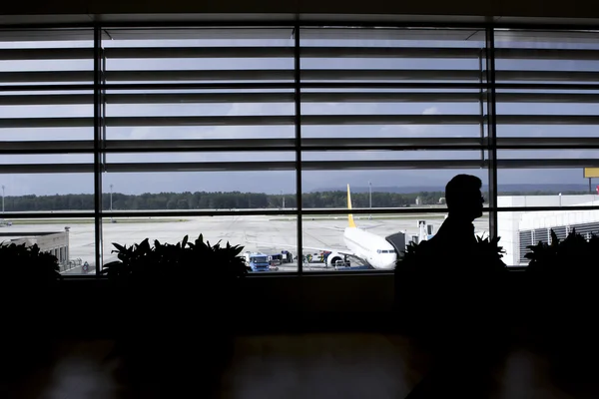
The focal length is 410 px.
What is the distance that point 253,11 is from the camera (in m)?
4.56

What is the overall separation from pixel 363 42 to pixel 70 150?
12.3 feet

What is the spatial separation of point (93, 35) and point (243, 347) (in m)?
4.00

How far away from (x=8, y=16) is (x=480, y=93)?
5.54 m

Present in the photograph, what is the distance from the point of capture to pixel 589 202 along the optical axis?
516cm

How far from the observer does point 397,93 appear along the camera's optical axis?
16.3 feet

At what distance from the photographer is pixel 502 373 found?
3.21 metres

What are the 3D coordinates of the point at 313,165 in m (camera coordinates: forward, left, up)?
(4.85, -0.17, 0.41)

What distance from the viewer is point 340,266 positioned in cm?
489

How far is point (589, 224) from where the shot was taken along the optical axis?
512cm

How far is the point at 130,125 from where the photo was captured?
4.86m

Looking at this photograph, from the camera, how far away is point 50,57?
16.2 feet

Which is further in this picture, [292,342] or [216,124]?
[216,124]

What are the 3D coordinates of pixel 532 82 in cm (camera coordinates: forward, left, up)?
(508, -291, 147)

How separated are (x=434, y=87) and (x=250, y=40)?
232 cm

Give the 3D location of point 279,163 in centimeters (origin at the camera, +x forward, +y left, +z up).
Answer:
(486, 24, 43)

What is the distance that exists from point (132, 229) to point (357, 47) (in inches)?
137

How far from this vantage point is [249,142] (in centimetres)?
487

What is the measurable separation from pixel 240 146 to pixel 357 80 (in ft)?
5.36
